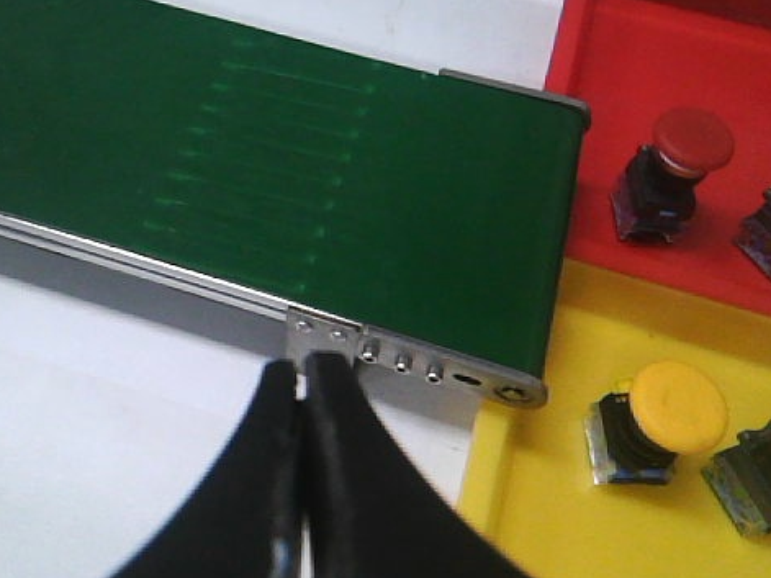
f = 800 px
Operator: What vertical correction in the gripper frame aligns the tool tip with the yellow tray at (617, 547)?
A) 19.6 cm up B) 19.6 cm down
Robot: B) 19.6 cm down
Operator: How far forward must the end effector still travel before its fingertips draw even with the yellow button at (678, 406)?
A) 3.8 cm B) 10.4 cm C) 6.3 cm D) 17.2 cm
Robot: D) 17.2 cm
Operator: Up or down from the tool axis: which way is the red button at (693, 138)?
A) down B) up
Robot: A) down
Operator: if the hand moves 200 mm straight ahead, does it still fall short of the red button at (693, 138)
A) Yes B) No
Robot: A) Yes
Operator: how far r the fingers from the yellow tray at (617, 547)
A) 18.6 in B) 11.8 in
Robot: B) 11.8 in
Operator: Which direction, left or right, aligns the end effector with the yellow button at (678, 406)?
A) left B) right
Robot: B) right
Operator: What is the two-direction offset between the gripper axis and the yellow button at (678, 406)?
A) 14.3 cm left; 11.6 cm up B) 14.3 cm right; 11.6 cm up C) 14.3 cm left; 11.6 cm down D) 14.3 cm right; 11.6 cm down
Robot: D) 14.3 cm right; 11.6 cm down
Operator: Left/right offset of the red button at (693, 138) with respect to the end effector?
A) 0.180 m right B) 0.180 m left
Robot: A) 0.180 m right
